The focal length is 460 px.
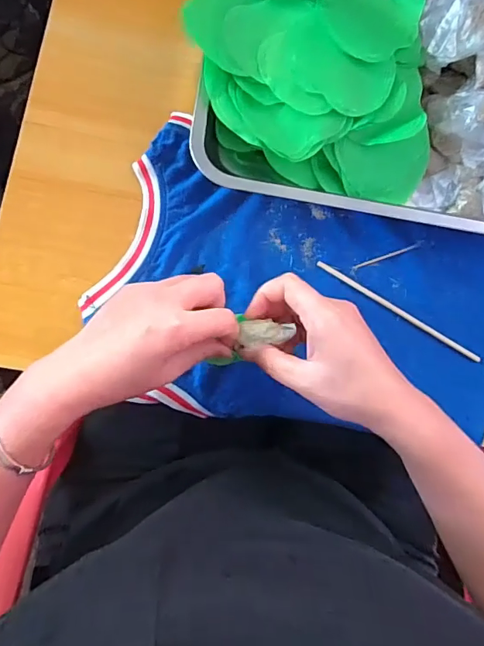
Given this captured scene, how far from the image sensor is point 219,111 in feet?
1.151

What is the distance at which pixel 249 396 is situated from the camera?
1.304ft

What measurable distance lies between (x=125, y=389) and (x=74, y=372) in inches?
1.33

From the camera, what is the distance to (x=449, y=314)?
41.9 cm

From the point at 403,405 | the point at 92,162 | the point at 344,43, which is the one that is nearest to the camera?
the point at 403,405

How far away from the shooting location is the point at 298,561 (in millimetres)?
245

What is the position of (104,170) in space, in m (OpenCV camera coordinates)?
(-0.125, -0.142, 0.400)

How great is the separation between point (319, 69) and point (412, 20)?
0.420 feet

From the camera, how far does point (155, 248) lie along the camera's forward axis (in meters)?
0.390

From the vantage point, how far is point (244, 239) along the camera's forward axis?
400 mm

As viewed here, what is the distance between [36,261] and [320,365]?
251 mm

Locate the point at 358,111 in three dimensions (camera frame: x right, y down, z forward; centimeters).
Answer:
(9.5, -17.6, 35.5)

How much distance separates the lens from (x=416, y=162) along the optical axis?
40.2 cm

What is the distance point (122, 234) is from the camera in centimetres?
40.7

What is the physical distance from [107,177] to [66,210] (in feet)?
0.152

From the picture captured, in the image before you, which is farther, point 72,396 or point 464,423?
point 464,423

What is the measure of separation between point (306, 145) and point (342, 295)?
0.134 meters

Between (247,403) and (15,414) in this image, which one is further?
(247,403)

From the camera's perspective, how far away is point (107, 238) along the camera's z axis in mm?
405

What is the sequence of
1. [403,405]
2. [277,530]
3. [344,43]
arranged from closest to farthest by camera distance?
1. [277,530]
2. [403,405]
3. [344,43]

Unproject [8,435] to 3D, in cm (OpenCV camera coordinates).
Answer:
(-14.2, 6.5, 28.9)

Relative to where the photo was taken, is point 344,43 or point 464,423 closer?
point 344,43

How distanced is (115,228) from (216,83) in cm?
15.4
